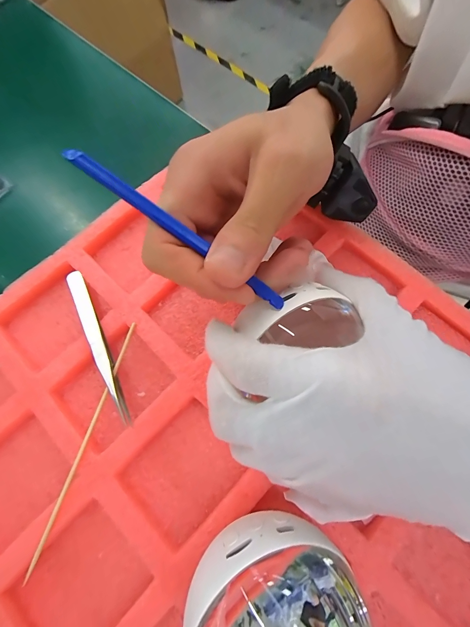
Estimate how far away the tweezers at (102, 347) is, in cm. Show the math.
Edges: (72, 272), (127, 424)
True size parallel to the image plane ≈ 10.8 cm
Apparent size = √((127 − 72)² + (424 − 272)²) = 162 px
Focal length ≈ 280 px
Distance from the camera = focal length × true size ÷ apparent size = 280 × 10.8 ÷ 162 = 18.7 cm
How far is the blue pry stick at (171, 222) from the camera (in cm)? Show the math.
Edges: (66, 150), (282, 306)
True size parallel to the image plane ≈ 11.3 cm
Apparent size = √((282 − 66)² + (306 − 150)²) = 266 px
Distance from the camera = focal length × true size ÷ apparent size = 280 × 11.3 ÷ 266 = 11.9 cm
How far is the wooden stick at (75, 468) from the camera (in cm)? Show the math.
Edges: (134, 323), (23, 586)
True size parallel to the image plane ≈ 17.1 cm
Apparent size = √((134 − 23)² + (586 − 323)²) = 285 px
Distance from the camera = focal length × true size ÷ apparent size = 280 × 17.1 ÷ 285 = 16.8 cm
